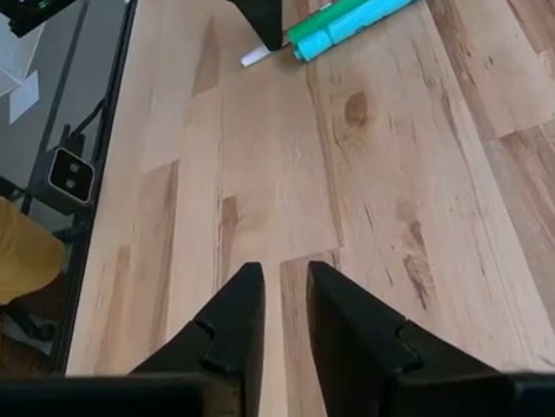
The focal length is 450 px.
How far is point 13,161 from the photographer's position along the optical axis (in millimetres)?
2452

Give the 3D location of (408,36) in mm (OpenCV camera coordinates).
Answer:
(95, -125, 331)

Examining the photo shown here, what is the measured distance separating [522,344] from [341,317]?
172 mm

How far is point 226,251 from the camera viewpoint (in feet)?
1.034

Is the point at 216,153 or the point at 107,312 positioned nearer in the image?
the point at 107,312

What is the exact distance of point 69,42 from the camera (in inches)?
112.92

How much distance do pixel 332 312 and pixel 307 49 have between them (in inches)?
12.16

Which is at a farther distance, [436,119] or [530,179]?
[436,119]

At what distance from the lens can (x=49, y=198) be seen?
1.243 ft

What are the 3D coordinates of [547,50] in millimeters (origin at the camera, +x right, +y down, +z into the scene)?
(159, -94, 275)

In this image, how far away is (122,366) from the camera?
1.015ft

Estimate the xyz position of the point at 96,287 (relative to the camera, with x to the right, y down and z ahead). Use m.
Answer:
(-0.149, 0.065, 0.359)

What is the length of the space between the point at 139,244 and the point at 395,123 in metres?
0.216

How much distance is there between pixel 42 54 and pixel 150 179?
323.4cm

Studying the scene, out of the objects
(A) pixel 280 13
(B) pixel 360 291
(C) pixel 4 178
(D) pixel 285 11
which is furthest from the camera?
(C) pixel 4 178

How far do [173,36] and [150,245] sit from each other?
26.1 centimetres

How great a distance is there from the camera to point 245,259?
30.4 centimetres

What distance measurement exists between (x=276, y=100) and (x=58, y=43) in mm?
3184

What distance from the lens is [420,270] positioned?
248 millimetres

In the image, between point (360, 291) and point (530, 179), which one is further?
point (530, 179)

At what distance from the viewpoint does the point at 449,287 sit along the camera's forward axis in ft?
0.778

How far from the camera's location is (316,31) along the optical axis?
0.356m

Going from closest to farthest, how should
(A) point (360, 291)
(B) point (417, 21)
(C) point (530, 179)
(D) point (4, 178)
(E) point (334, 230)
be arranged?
(A) point (360, 291) → (C) point (530, 179) → (E) point (334, 230) → (B) point (417, 21) → (D) point (4, 178)
